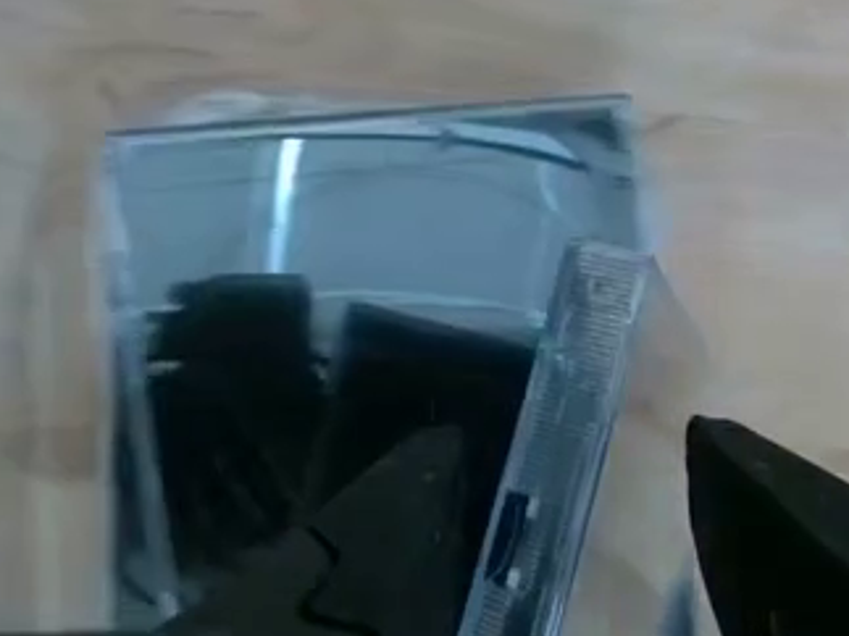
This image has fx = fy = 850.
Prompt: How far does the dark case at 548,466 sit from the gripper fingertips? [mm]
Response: 97

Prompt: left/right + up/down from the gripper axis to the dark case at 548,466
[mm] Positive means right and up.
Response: 3, -53

